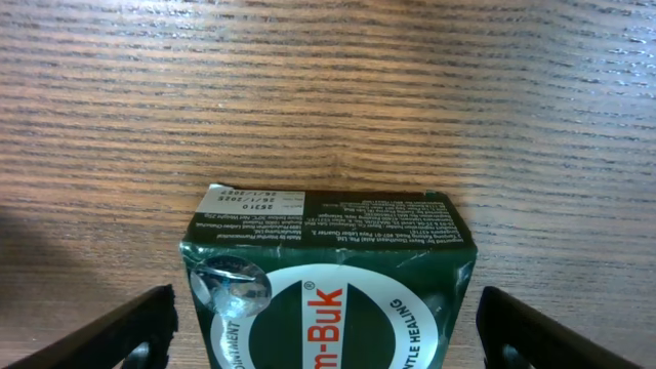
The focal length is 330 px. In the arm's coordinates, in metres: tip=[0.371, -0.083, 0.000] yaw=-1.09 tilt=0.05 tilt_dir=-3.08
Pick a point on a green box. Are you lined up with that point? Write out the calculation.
Green box: pixel (328, 255)
Where the gripper would land: (325, 303)
Error right in the image ≈ 0.000 m
Error up in the image ≈ 0.029 m
Image right, in the arm's axes = (cos(yaw), sin(yaw)) = (cos(-1.09), sin(-1.09)) = (0.462, -0.887)
Image up, in the arm's axes = (-sin(yaw), cos(yaw)) = (0.887, 0.462)
Move = error right × image right + error up × image up = 0.000 × (0.462, -0.887) + 0.029 × (0.887, 0.462) = (0.026, 0.013) m
Goal = tip + move = (0.371, -0.083) + (0.026, 0.013) = (0.397, -0.070) m
Distance to move = √(0.026² + 0.013²) = 0.029 m
Lined up (within 0.02 m)? 0.029 ≥ 0.02, so no
